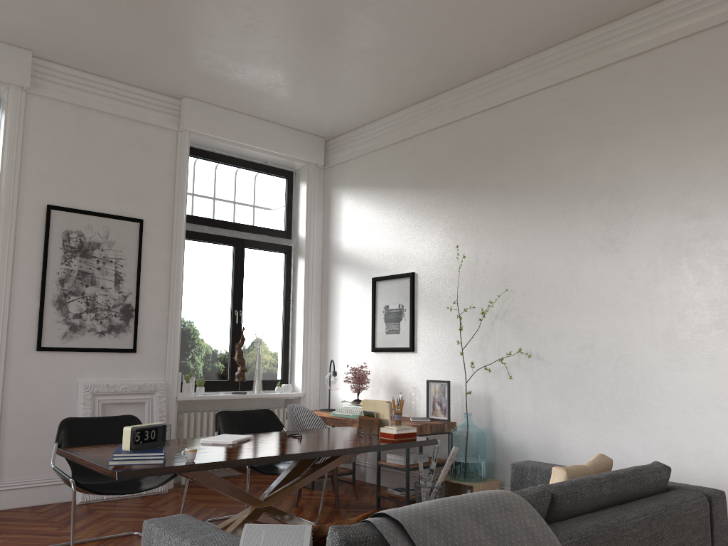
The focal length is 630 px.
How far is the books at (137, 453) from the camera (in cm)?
336.1
